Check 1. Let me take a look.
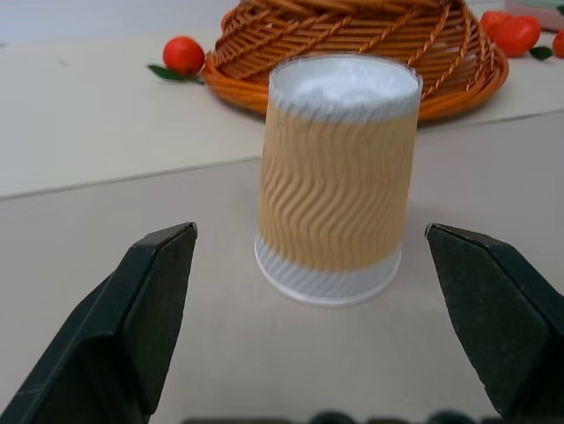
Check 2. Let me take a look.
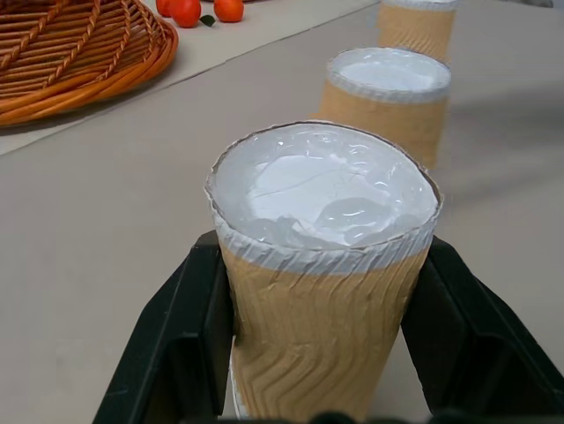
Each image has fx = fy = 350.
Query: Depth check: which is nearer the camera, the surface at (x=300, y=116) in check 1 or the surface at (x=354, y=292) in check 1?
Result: the surface at (x=300, y=116) in check 1
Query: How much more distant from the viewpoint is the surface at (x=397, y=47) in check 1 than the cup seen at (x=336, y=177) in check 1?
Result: 12.7cm
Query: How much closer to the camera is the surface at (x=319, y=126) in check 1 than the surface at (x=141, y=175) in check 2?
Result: 11.5cm
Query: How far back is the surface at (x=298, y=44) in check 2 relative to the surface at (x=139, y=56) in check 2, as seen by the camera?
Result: 11.7cm
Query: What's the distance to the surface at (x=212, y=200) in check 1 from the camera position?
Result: 20.4cm
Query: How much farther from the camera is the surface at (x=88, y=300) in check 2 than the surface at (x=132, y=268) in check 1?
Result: 8.5cm
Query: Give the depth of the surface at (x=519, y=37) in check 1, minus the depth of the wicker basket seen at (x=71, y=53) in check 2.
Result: 11.5cm
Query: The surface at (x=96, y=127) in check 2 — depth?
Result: 26.6cm
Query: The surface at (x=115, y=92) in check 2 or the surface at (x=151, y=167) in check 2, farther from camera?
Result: the surface at (x=115, y=92) in check 2
